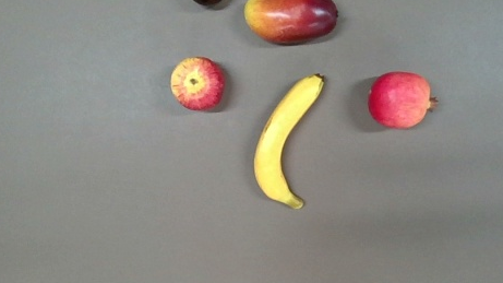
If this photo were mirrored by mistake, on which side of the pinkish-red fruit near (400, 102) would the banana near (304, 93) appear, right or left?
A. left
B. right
B
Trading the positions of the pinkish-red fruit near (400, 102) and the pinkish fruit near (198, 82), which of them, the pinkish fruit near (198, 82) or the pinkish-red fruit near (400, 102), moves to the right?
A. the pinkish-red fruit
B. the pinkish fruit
B
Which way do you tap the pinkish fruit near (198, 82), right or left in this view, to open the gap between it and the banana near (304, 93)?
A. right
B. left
B
